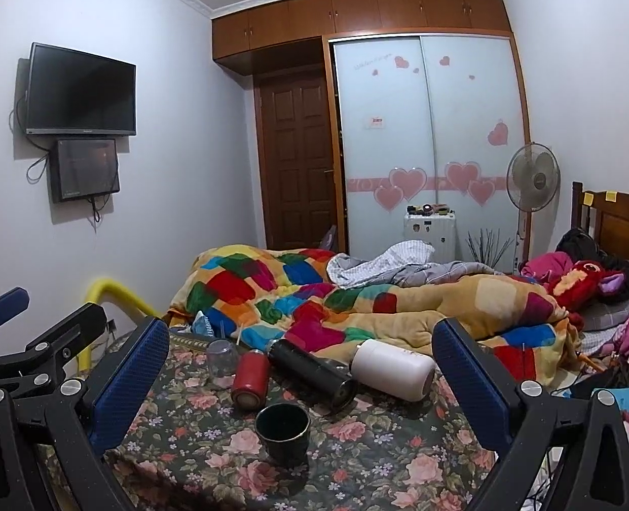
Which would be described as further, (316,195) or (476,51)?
(316,195)

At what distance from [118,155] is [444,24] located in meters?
2.404

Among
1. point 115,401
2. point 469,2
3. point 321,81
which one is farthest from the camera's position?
point 321,81

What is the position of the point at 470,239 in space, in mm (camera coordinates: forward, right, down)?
(2143, 1170, -103)

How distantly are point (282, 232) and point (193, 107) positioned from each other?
5.053ft

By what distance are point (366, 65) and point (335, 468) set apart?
2.404m

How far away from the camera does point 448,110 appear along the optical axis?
6.412 feet

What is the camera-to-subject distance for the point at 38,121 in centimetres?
81.5

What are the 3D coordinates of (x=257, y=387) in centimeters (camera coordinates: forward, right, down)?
(48.5, -9.2, 22.0)

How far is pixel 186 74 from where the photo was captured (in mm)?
1911

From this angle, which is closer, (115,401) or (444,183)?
(115,401)

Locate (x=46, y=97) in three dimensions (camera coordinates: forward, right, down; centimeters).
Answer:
(82.5, -112.8, -64.6)

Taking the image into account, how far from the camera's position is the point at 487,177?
200.5 centimetres

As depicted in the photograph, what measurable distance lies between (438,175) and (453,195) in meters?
0.184

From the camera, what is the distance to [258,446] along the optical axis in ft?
1.342

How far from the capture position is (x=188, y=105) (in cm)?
198.4

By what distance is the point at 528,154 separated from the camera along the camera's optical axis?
1.465 m

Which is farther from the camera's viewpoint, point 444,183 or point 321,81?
point 321,81

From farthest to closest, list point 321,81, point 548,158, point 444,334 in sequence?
point 321,81 > point 548,158 > point 444,334

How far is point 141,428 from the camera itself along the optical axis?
0.427 m

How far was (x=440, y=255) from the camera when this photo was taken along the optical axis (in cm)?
192.6

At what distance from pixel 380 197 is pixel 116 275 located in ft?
6.029

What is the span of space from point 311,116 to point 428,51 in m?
1.287
